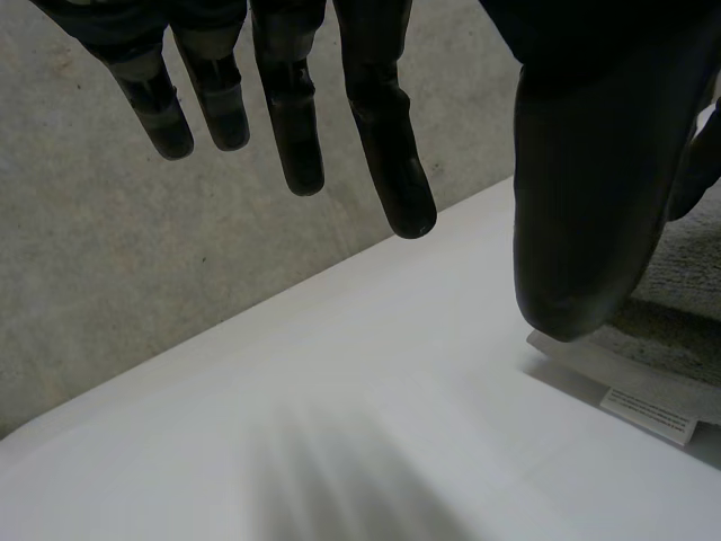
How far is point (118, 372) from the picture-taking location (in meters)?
0.653

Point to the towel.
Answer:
(676, 293)

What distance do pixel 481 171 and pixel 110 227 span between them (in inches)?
24.46

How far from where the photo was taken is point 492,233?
1.944 feet

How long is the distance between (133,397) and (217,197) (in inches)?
11.83

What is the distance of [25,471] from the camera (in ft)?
1.549

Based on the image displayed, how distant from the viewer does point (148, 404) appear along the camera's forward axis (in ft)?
1.679

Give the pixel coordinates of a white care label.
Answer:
(648, 411)

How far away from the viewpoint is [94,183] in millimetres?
604

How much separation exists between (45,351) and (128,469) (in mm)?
332

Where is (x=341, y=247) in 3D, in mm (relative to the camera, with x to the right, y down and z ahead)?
(-33, -45, 746)

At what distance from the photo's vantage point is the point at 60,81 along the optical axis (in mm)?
572

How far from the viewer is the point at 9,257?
0.584 m

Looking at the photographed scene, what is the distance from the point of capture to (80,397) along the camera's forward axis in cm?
63.0

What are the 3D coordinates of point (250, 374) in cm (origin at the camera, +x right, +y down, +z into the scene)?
(-12.0, 10.9, 47.7)

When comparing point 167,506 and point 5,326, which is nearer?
point 167,506

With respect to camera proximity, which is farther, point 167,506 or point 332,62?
point 332,62

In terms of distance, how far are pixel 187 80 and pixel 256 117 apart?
10.5 centimetres
